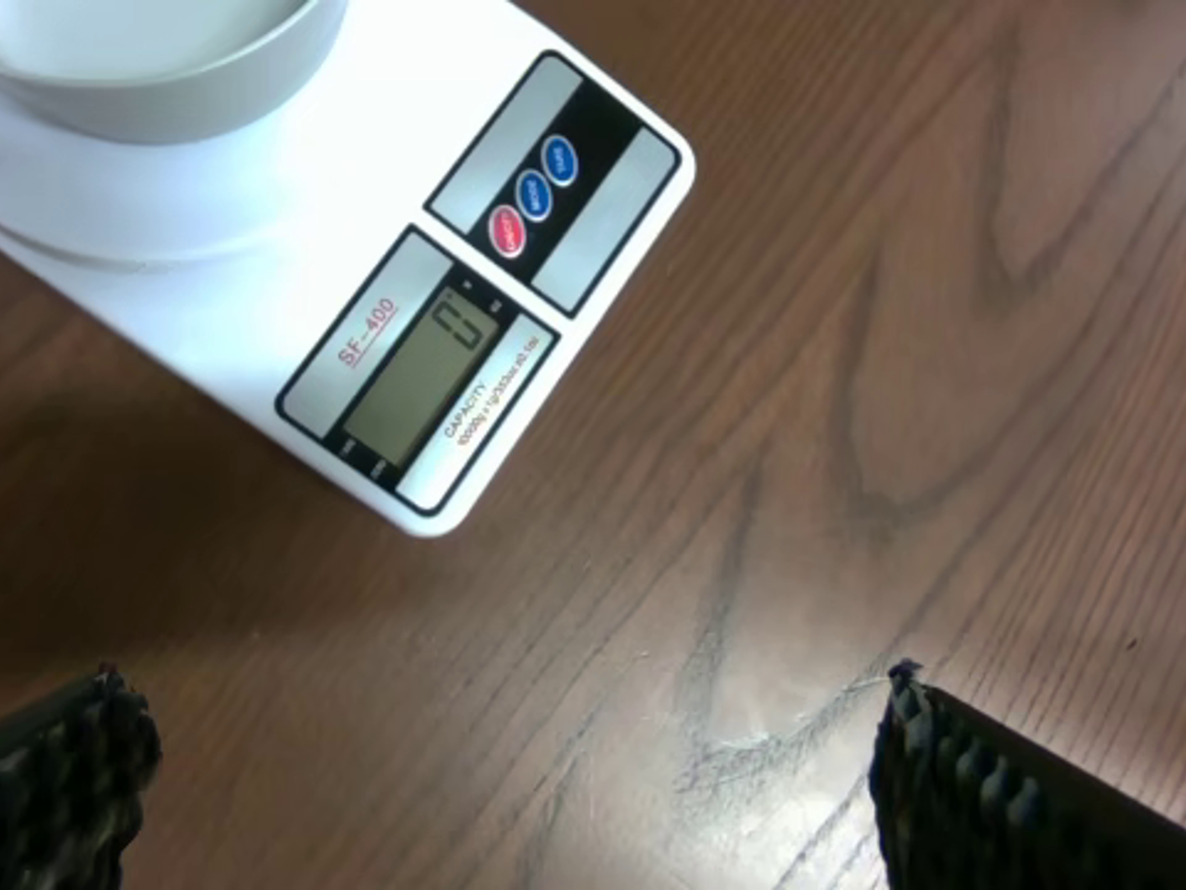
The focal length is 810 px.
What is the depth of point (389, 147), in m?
0.236
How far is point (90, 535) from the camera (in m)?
0.232
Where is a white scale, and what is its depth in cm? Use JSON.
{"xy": [361, 260], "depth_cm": 23.1}
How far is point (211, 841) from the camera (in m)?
0.223
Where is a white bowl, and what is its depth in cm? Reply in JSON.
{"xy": [114, 87], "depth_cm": 17.0}
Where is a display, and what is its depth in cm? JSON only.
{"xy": [450, 337], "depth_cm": 23.5}
